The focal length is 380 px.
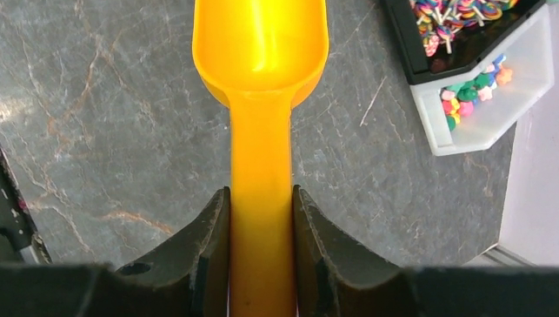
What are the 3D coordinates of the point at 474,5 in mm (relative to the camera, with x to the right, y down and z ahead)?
(231, -181, 448)

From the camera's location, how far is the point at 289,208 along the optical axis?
5.15 inches

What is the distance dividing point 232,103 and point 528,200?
0.73 m

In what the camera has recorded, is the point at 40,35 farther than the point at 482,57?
No

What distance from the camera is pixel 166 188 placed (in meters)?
0.38

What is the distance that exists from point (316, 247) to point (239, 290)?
0.04 meters

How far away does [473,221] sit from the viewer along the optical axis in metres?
0.68

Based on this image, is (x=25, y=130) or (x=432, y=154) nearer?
(x=25, y=130)

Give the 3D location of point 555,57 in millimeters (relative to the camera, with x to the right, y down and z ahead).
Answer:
(428, -156, 588)

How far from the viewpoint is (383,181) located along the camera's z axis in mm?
531

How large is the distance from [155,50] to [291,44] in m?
0.21

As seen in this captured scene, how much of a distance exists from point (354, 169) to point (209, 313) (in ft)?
1.43

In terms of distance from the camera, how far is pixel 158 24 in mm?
325

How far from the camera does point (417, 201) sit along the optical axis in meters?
0.58

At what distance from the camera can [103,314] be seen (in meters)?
0.04

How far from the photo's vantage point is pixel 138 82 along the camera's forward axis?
1.090 feet

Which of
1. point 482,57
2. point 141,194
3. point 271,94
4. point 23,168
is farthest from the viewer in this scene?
point 482,57

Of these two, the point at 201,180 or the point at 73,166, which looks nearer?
the point at 73,166

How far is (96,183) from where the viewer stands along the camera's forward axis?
0.34 m

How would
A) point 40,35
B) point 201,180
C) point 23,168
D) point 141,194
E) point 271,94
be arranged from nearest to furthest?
point 271,94 < point 40,35 < point 23,168 < point 141,194 < point 201,180

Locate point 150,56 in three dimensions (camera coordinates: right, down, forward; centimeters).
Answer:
(-11.5, -9.1, 33.0)

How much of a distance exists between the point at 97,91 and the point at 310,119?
0.23 metres

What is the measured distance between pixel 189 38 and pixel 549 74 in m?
0.47
